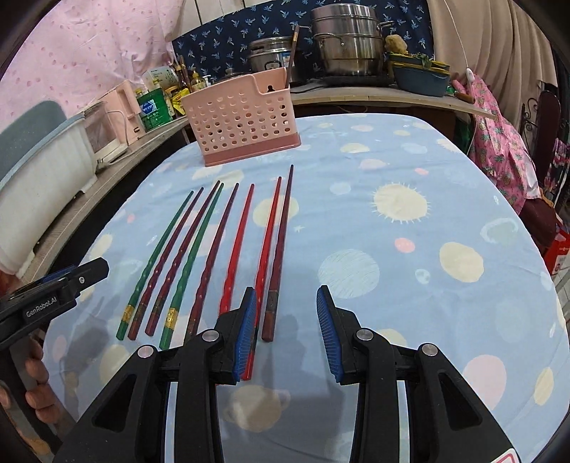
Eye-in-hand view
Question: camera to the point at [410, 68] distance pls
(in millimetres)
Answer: Around 483 millimetres

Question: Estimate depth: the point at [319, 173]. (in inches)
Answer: Around 11.1 inches

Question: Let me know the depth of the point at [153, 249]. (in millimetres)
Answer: Around 245 millimetres

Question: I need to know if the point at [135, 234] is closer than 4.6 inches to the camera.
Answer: No

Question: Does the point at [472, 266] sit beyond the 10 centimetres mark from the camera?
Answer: Yes

